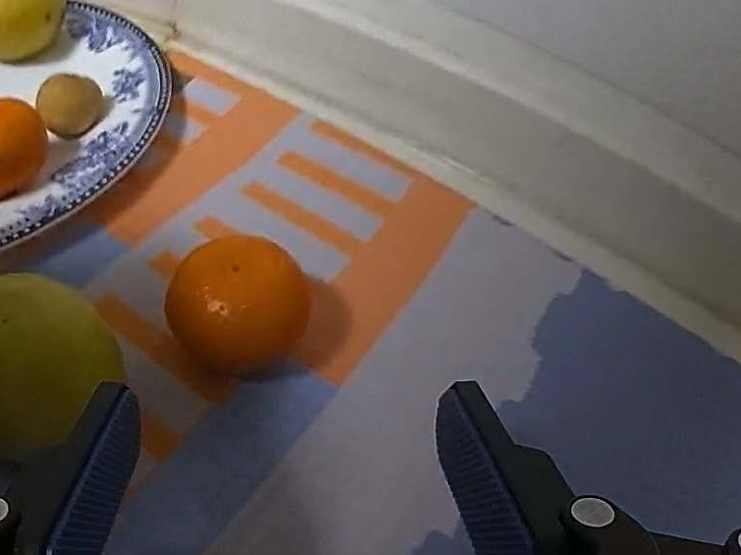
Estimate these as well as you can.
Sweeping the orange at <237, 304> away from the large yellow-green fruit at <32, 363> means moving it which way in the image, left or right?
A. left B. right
B

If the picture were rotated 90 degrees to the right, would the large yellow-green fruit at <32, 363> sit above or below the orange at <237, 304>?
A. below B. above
B

